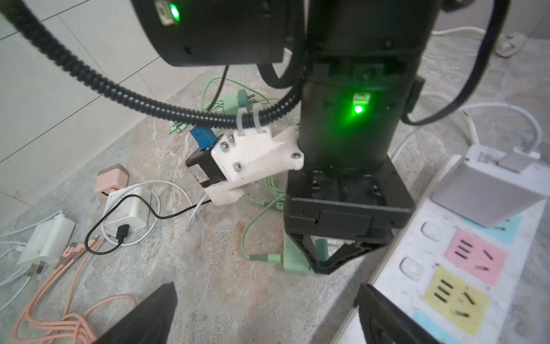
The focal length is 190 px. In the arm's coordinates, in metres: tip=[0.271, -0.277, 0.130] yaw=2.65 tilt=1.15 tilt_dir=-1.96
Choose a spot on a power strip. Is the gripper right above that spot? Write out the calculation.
Power strip: pixel (447, 274)
Spot straight below the gripper: (290, 319)
Error right in the image ≈ 0.137 m
Error up in the image ≈ 0.024 m
Image right, in the arm's axes = (cos(yaw), sin(yaw)) = (cos(2.65), sin(2.65)) = (-0.882, 0.472)
Image up, in the arm's axes = (-sin(yaw), cos(yaw)) = (-0.472, -0.882)
Move = error right * image right + error up * image up = 0.137 * (-0.882, 0.472) + 0.024 * (-0.472, -0.882) = (-0.132, 0.043) m
Goal = tip + move = (0.271, -0.277) + (-0.132, 0.043) = (0.139, -0.234) m
Distance to move = sqrt((-0.132)^2 + 0.043^2) = 0.139 m
Lined up (within 0.02 m)? 0.139 >= 0.02, so no
